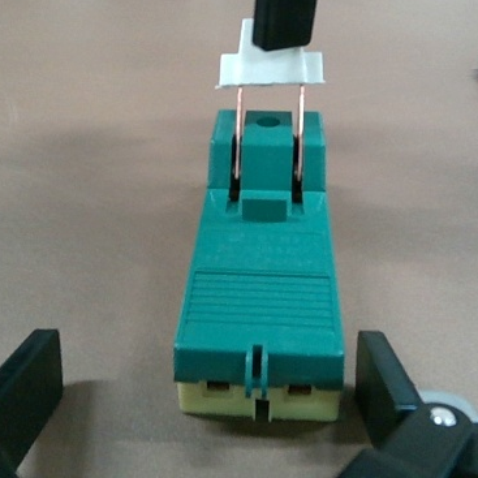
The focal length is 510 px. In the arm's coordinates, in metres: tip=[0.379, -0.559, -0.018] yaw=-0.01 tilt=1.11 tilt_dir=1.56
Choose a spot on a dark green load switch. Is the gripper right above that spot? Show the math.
Dark green load switch: pixel (265, 284)
Going straight down, the gripper lands at: (209, 361)
Gap right in the image ≈ 0.017 m
Gap up in the image ≈ -0.006 m, after correcting for the viewing angle (in raw pixels, the point is above the landing spot)
Image right, in the arm's axes = (cos(yaw), sin(yaw)) = (cos(-0.01), sin(-0.01)) = (1.000, -0.010)
Image up, in the arm's axes = (-sin(yaw), cos(yaw)) = (0.010, 1.000)
Move = gap right × image right + gap up × image up = 0.017 × (1.000, -0.010) + (-0.006) × (0.010, 1.000) = (0.017, -0.006) m
Goal = tip + move = (0.379, -0.559) + (0.017, -0.006) = (0.396, -0.565) m
Distance to move = √(0.017² + (-0.006)²) = 0.018 m
Lined up (within 0.02 m)? 0.018 < 0.02, so yes
